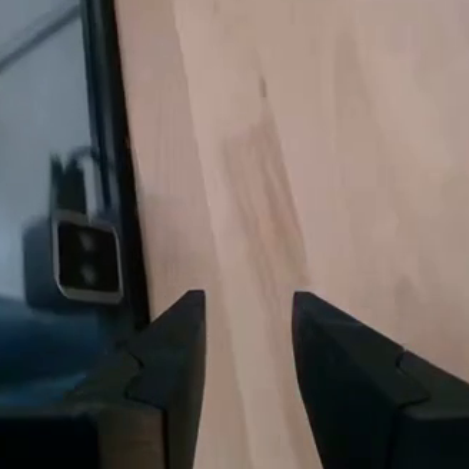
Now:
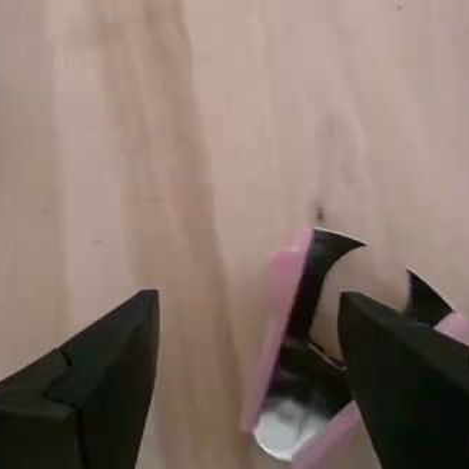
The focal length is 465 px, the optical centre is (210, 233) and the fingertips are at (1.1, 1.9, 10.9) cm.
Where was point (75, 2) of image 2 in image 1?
[227, 209]
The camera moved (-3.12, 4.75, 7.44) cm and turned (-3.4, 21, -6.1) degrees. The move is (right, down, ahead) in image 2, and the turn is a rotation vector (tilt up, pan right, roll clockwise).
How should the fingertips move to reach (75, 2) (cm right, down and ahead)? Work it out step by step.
Match in image 1: (227, 209)
Lens distortion: small
With the camera's turn undone = (227, 209) rotated by (3.4, -21, 6.1) degrees = (55, 171)
Parallax in y = 171 - 2 = 169 px
Pixels from centre = 171 - 233 = -62 px
Depth = (focal length * move down - pixels from centre * move ahead) / parallax = (465 * 4.75 - (-62) * 7.44) / 169 = (2208.75 - (-461.28)) / 169 = 2670.03 / 169 = 15.8 cm
Right of the camera = (x - centre x) * depth / focal length = (75 - 210) * 15.8 / 465 = -4.6 cm
Down from the camera = (y - centre y) * depth / focal length = (2 - 233) * 15.8 / 465 = -7.8 cm
Offset = (right, down, depth) - fingertips = (-4.6, -7.8, 15.8) - (1.1, 1.9, 10.9) = (-5.7, -9.7, 4.9) cm
Between the fingers? no
